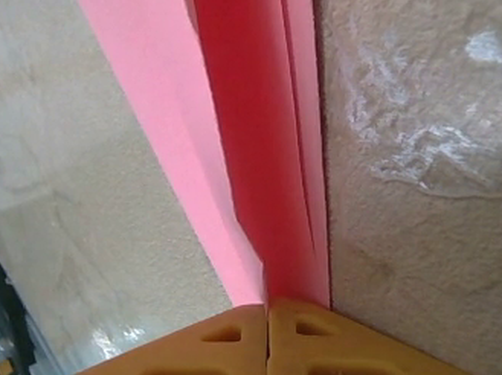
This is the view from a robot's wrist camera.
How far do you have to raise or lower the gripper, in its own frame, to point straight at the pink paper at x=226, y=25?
up by 0.046m
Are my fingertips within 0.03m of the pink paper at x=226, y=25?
no
